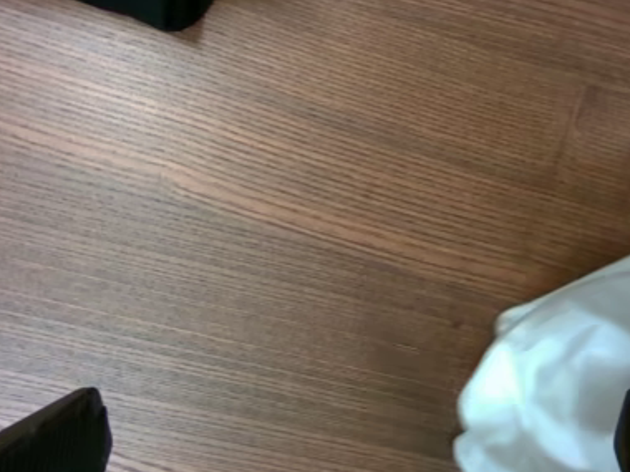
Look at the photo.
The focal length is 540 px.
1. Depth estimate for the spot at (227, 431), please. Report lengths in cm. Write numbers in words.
Twenty-five centimetres.
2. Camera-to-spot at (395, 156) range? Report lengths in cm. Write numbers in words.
Twenty-three centimetres.
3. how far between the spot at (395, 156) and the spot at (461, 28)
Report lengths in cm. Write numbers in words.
Six centimetres.
